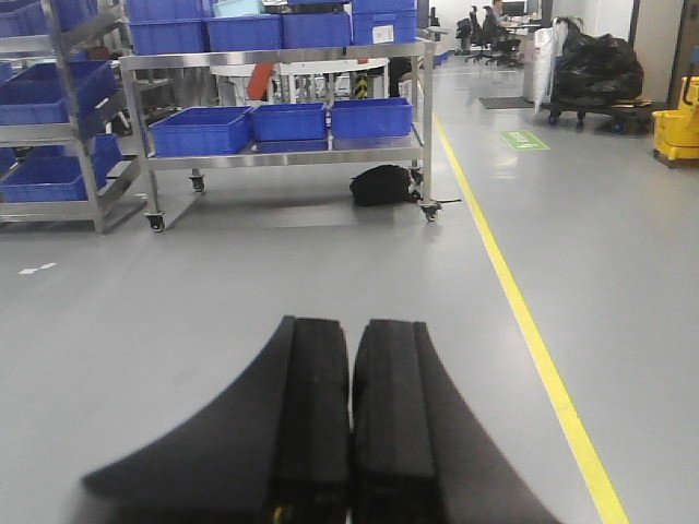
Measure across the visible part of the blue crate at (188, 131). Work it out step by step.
Real span ≈ 49.1 cm
Edge pixels: (152, 132), (250, 130)
Span in pixels = √((250 - 152)² + (132 - 130)²) = 98 px
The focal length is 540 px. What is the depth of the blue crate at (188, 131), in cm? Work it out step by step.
Depth = focal length · real span / span in pixels = 540 · 49.1 / 98 = 270.6 cm
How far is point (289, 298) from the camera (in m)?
2.047
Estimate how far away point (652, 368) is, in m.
1.601
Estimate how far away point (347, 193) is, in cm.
313.1
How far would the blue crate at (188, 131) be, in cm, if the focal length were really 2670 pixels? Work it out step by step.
Depth = focal length · real span / span in pixels = 2670 · 49.1 / 98 = 1337.7 cm
